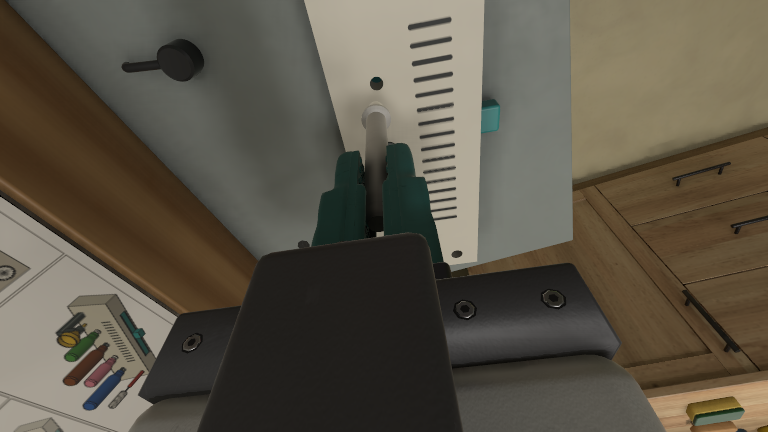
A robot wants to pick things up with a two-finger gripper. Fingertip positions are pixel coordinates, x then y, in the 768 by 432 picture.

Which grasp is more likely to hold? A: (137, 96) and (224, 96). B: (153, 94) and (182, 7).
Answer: B

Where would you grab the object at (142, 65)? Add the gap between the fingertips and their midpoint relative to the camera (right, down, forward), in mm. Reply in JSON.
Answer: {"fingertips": [[160, 6], [187, 99]], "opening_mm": 72, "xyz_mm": [-175, -133, 273]}

